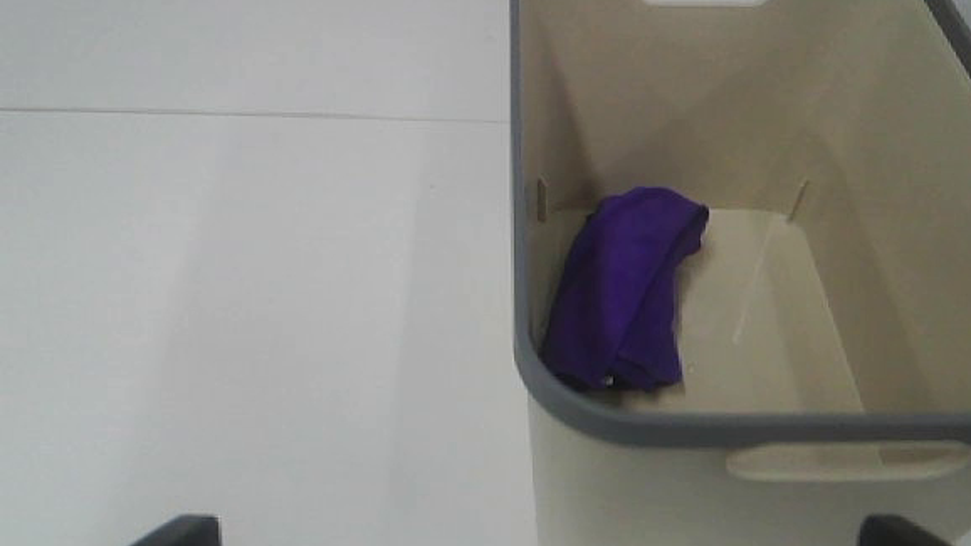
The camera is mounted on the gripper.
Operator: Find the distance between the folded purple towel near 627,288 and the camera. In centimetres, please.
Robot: 54.0 centimetres
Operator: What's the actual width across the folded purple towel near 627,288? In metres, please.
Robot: 0.081 metres
